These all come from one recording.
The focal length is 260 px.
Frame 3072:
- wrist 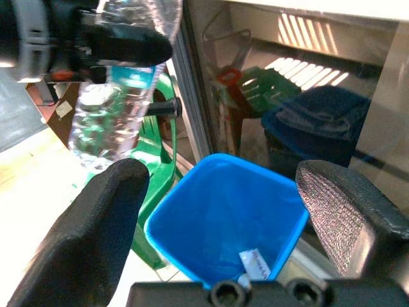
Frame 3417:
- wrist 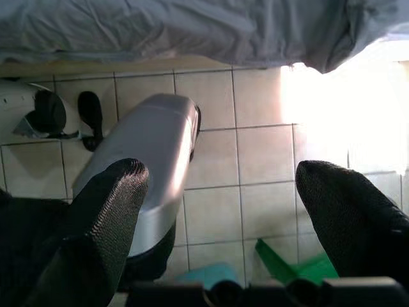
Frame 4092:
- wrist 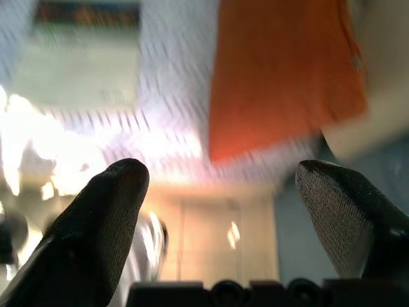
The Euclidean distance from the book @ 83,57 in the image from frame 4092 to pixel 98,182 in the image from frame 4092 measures 463 millimeters.
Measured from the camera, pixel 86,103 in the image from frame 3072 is 202 millimeters away.
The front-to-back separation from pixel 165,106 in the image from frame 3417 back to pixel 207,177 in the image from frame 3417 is 559 millimeters.
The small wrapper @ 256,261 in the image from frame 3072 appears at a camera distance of 734 millimeters.
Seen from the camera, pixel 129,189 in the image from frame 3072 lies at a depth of 84 millimeters.
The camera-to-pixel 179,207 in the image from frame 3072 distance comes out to 572 millimeters.
